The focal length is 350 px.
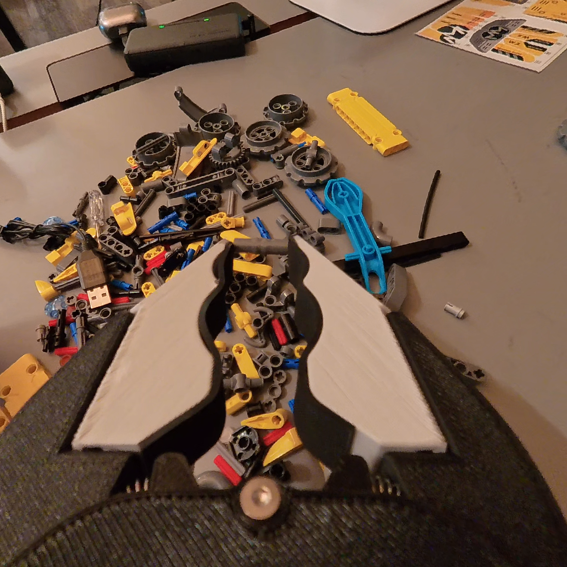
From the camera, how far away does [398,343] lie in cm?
8.7

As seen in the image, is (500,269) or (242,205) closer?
(500,269)

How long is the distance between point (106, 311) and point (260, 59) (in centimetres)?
31.4

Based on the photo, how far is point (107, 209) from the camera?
26.5 cm

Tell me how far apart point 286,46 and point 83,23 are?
2.70m

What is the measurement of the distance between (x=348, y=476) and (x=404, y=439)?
0.045ft

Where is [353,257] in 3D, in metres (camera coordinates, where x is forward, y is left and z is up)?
(0.212, -0.042, 0.017)

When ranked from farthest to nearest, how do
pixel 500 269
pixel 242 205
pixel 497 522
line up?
pixel 242 205, pixel 500 269, pixel 497 522

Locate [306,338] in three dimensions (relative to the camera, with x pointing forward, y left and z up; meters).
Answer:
(0.110, -0.007, -0.017)

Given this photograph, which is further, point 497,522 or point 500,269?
point 500,269

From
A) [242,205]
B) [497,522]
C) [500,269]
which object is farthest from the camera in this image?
[242,205]

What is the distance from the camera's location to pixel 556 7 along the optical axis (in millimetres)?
375

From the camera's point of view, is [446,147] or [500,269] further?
[446,147]

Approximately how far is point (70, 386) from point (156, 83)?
1.246ft

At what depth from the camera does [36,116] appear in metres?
0.35

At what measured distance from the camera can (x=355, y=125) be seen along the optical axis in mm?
292

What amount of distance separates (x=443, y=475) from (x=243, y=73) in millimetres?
392

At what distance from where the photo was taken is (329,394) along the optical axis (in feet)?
0.24

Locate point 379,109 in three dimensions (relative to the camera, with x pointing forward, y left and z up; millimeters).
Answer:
(307, -83, 154)

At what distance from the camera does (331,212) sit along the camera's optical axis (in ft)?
0.80

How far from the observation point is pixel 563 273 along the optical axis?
212mm

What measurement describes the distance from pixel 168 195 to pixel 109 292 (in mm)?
88

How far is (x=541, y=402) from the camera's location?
17.7 centimetres
